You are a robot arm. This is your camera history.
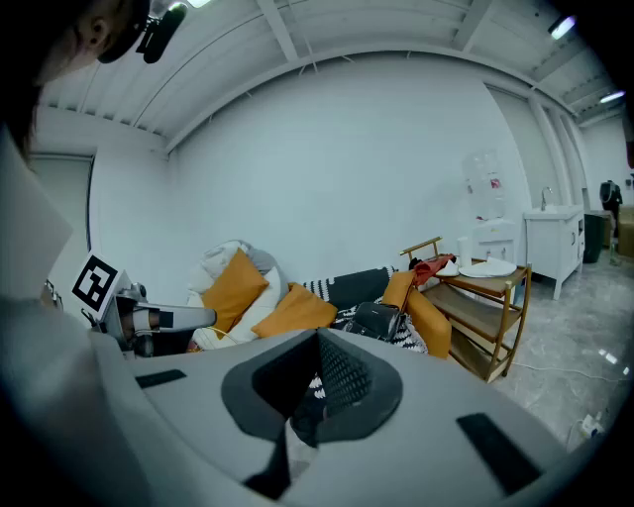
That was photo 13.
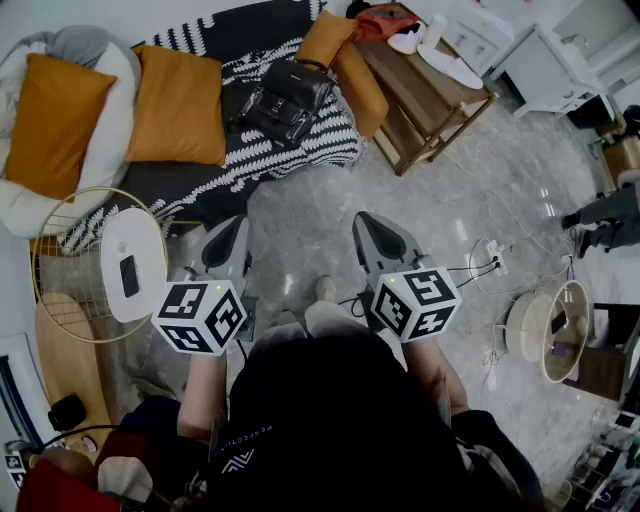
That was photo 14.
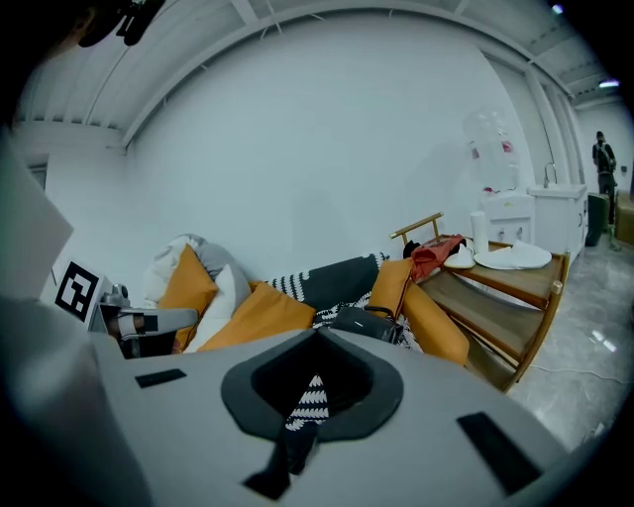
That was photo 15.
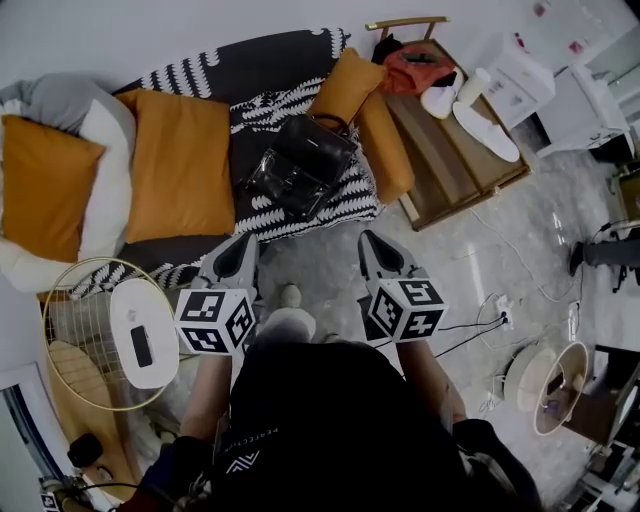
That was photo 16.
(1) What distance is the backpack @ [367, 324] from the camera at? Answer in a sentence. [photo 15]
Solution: The z-distance from the camera to the backpack @ [367, 324] is 47.5cm.
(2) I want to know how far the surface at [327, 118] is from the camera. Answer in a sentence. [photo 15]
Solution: The photo places the surface at [327, 118] at a depth of 71.3cm.
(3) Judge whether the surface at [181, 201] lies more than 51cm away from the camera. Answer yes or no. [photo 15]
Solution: Yes
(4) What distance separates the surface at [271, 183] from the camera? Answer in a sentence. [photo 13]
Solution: The z-distance from the camera to the surface at [271, 183] is 116.5cm.
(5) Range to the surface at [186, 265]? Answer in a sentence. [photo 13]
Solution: The scene depth at the surface at [186, 265] is 140.9cm.
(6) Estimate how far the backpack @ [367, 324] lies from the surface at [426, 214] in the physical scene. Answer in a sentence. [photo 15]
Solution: A string stretched from the surface at [426, 214] to the backpack @ [367, 324] would measure 75.8cm.
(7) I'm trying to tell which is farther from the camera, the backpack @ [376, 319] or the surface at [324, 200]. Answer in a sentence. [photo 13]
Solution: Out of the backpack @ [376, 319] and the surface at [324, 200], the one further from the camera is the surface at [324, 200].
